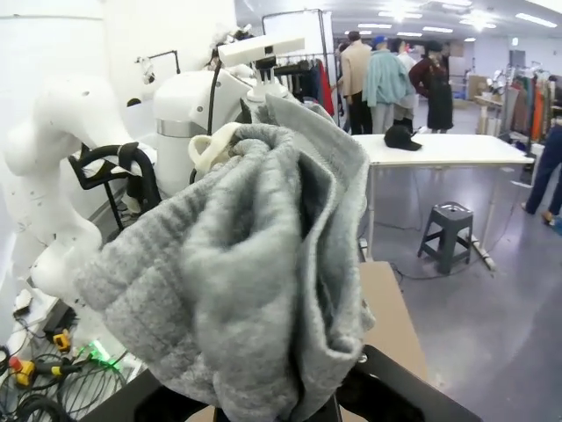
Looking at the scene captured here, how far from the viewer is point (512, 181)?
3.240 meters

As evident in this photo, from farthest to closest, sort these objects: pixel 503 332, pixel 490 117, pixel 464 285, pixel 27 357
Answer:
1. pixel 490 117
2. pixel 464 285
3. pixel 503 332
4. pixel 27 357

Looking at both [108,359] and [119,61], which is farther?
[119,61]

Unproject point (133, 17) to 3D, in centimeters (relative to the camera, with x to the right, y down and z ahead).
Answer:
(-191.2, -262.0, 321.6)

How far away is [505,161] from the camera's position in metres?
1.546

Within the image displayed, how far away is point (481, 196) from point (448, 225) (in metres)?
1.572

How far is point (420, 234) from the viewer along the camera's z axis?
99.98 inches

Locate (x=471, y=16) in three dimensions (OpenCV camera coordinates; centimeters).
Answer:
(364.0, -387.9, 438.4)

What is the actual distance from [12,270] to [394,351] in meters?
1.203

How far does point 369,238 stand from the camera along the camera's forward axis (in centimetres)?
216.8

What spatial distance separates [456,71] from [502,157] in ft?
15.621

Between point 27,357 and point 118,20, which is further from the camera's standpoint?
point 118,20

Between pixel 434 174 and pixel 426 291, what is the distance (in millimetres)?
2272

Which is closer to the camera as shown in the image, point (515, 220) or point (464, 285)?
point (464, 285)

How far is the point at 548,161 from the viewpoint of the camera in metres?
2.125

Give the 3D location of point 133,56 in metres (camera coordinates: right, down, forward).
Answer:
(-1.926, -2.111, 3.441)

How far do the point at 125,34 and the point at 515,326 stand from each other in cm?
498.5

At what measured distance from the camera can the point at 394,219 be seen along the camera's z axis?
2812 mm

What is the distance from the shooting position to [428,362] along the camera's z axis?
4.729 feet

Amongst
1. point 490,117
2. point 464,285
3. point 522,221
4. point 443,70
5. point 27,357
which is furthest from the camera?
point 490,117

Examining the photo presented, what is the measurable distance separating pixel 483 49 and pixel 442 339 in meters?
5.991

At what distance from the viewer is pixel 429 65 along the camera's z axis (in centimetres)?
316.6

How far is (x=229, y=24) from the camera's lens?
3.360 m
